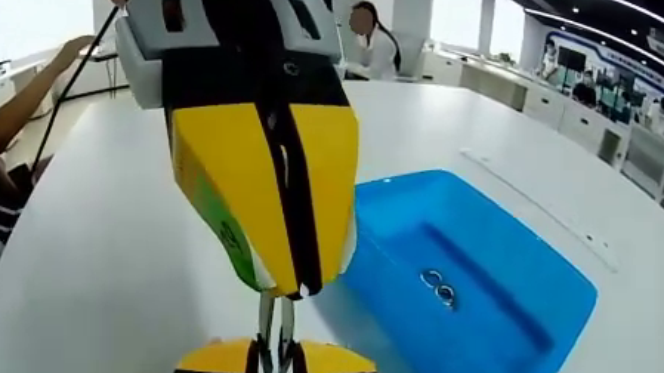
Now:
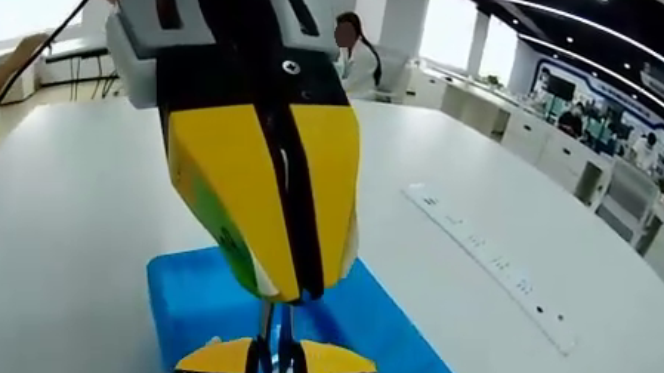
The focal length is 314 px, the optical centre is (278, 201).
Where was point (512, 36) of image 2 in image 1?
[519, 11]
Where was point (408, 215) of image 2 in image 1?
[474, 170]
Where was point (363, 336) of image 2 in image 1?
[482, 247]
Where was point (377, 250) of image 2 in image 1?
hidden
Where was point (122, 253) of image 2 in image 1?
hidden
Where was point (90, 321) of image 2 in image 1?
hidden
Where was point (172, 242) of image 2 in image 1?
hidden
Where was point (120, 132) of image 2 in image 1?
hidden
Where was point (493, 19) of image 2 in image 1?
out of view
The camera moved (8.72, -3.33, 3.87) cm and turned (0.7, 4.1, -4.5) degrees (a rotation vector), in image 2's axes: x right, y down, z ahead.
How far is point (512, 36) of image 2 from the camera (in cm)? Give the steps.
In image 1: (519, 11)
Lens distortion: too large to triangulate
Estimated depth ≈ 437.5 cm
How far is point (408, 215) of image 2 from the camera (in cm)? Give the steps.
In image 1: (474, 170)
Lens distortion: too large to triangulate
Estimated depth ≈ 33.9 cm
